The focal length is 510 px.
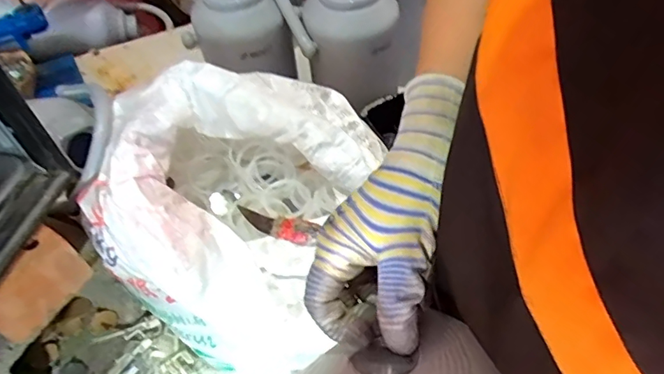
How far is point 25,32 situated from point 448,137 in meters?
1.13

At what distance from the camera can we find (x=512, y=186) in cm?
20.7

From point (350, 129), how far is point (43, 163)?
39.0cm

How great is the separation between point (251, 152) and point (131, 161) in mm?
208

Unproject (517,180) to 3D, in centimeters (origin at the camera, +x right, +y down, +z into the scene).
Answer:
(7.6, -0.3, 20.4)

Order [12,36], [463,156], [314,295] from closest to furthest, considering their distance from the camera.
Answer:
[463,156] → [314,295] → [12,36]

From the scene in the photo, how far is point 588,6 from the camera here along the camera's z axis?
0.613 ft

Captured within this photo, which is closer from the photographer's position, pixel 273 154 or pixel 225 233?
pixel 225 233

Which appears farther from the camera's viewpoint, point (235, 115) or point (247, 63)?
point (247, 63)

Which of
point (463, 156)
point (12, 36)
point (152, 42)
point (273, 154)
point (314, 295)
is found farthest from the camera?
point (152, 42)

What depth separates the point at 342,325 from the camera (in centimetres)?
30.7

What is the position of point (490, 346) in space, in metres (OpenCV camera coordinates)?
(0.084, 0.084, 0.261)

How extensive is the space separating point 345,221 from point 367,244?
0.064 ft

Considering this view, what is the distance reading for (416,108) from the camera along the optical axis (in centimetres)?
32.6

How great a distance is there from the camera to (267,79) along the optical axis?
2.821 ft

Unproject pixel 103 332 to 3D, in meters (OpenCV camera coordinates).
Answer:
(-0.354, 0.227, 0.816)

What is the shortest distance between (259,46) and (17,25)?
576 mm

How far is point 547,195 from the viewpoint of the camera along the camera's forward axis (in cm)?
18.5

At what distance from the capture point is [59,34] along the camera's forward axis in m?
1.36

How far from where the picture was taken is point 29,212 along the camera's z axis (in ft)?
1.99

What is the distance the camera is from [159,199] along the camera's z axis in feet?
2.08

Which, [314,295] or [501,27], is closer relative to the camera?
[501,27]

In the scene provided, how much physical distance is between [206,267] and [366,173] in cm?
24.0
